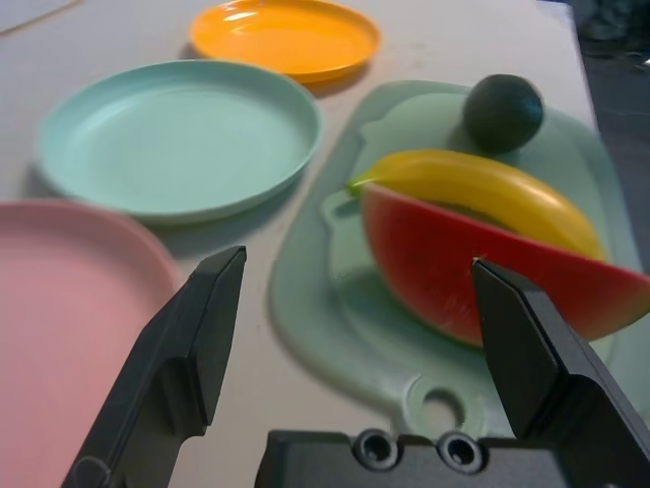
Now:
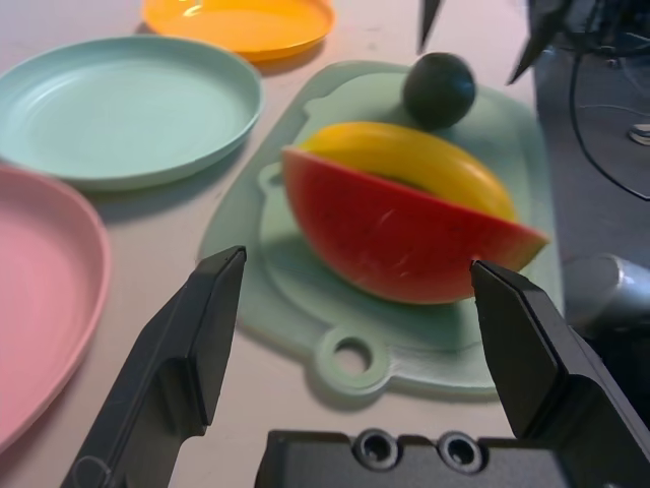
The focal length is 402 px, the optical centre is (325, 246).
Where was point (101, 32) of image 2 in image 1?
[148, 56]
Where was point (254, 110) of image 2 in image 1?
[313, 137]
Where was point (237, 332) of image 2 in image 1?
[317, 382]
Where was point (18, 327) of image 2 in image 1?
[91, 376]
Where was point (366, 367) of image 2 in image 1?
[459, 422]
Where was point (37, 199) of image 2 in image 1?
[103, 236]
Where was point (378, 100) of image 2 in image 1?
[433, 122]
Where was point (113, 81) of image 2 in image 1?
[165, 107]
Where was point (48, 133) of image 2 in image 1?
[105, 163]
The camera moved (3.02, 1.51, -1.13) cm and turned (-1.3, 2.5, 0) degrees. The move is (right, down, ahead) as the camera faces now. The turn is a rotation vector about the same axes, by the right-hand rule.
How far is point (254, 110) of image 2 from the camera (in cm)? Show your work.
Match in image 1: (313, 137)
Lens distortion: small
Corrected for the turn = (313, 137) rotated by (1.3, -2.5, 0) degrees = (295, 127)
Parallax in x = 295 - 254 = 41 px
Pixels from centre = 295 - 325 = -30 px
Depth = (focal length * move right - pixels from centre * move ahead) / parallax = (402 * 3.02 - (-30) * (-1.13)) / 41 = (1214.04 - 33.9) / 41 = 1180.14 / 41 = 28.8 cm
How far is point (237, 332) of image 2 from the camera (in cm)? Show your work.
Match in image 1: (317, 382)
Lens distortion: small
Corrected for the turn = (317, 382) rotated by (1.3, -2.5, 0) degrees = (300, 372)
Parallax in x = 300 - 237 = 63 px
Pixels from centre = 300 - 325 = -25 px
Depth = (focal length * move right - pixels from centre * move ahead) / parallax = (402 * 3.02 - (-25) * (-1.13)) / 63 = (1214.04 - 28.25) / 63 = 1185.79 / 63 = 18.8 cm
